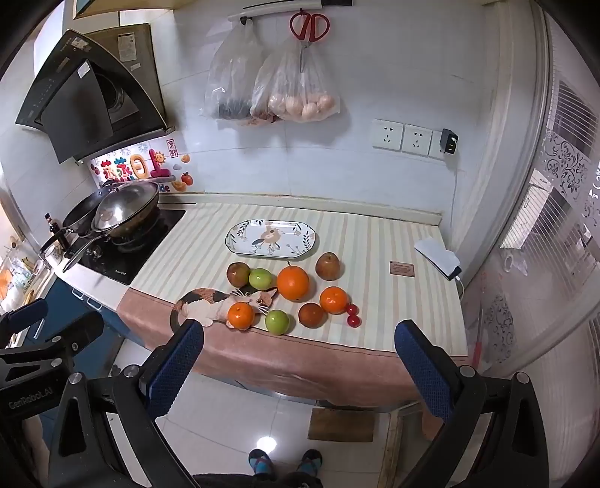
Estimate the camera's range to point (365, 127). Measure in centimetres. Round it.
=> The depth is 58 cm.
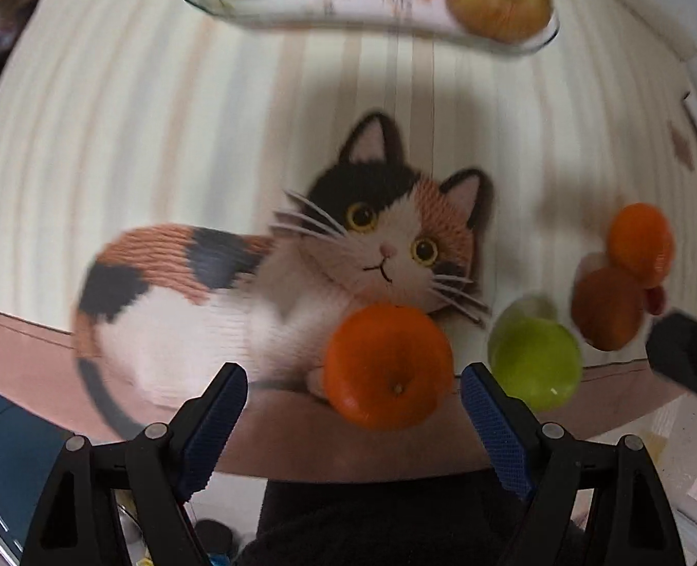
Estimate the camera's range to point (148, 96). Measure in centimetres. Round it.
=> The depth is 15 cm.
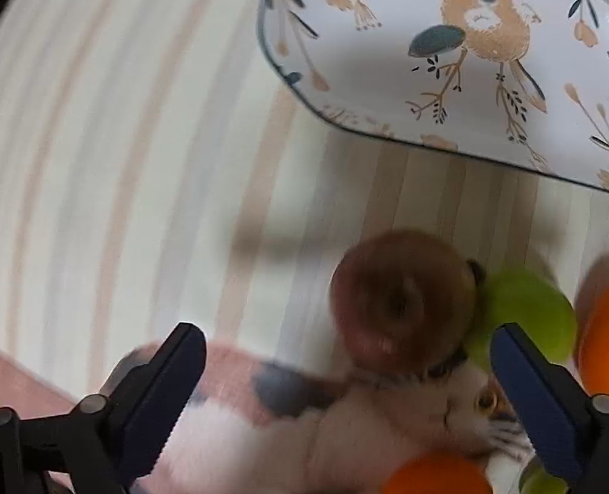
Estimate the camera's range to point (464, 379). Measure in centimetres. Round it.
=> The depth is 18 cm.
